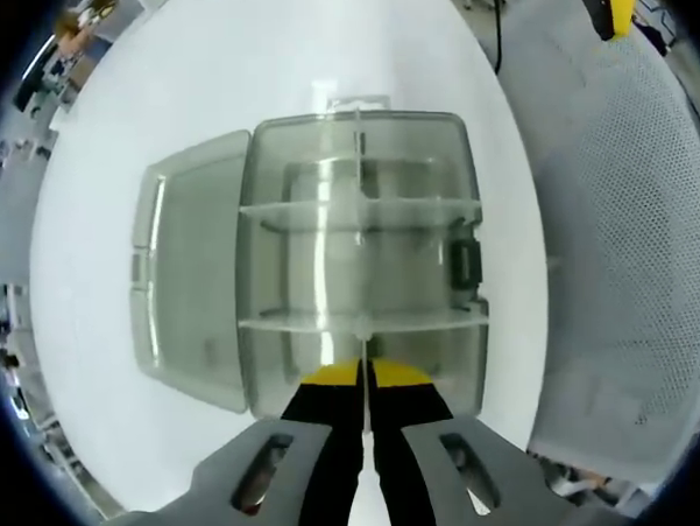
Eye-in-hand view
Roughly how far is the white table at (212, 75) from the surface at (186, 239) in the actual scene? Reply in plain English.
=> The distance separating the white table at (212, 75) and the surface at (186, 239) is roughly 19 cm.
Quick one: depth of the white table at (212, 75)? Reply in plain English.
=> The white table at (212, 75) appears at a camera distance of 18 cm.
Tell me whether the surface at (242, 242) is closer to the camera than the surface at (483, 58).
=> yes
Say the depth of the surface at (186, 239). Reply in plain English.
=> The camera sees the surface at (186, 239) at a depth of 15 cm.
